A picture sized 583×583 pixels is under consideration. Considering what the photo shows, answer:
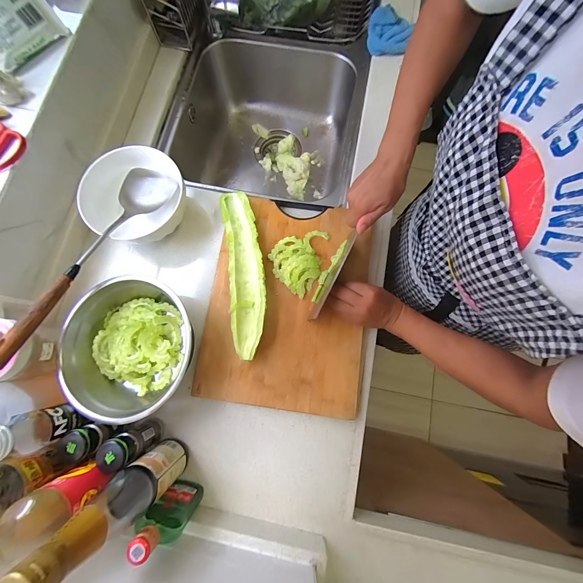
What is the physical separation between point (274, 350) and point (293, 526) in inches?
10.98

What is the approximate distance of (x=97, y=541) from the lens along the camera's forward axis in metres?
0.253

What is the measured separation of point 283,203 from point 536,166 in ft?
1.288

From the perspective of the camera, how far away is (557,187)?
18.7 cm

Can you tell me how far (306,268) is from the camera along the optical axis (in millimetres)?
468

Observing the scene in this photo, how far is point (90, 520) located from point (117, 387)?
0.727 feet

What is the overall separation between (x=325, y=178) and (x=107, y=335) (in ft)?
2.169

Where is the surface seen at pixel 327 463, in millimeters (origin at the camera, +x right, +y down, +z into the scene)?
(60, 288, 443)

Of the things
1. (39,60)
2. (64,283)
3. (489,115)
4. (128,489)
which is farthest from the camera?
(39,60)

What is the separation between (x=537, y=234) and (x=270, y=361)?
379 millimetres

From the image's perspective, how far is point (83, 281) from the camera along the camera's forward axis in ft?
1.629

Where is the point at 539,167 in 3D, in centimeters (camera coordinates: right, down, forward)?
(18.5, -9.2, 19.7)

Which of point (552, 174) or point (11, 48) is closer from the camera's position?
point (552, 174)

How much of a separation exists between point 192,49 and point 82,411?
77.4 cm

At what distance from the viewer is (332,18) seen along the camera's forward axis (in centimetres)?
72.3

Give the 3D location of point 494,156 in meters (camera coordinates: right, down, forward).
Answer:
(0.167, -0.111, 0.217)

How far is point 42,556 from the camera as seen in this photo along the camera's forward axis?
0.698 feet

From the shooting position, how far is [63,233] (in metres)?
0.479

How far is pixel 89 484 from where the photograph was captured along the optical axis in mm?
333

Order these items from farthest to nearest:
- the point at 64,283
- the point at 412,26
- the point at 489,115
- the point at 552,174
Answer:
the point at 412,26 > the point at 64,283 > the point at 489,115 > the point at 552,174

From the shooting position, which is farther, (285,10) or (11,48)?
(285,10)

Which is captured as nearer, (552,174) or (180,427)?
(552,174)

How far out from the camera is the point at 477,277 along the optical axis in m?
0.248
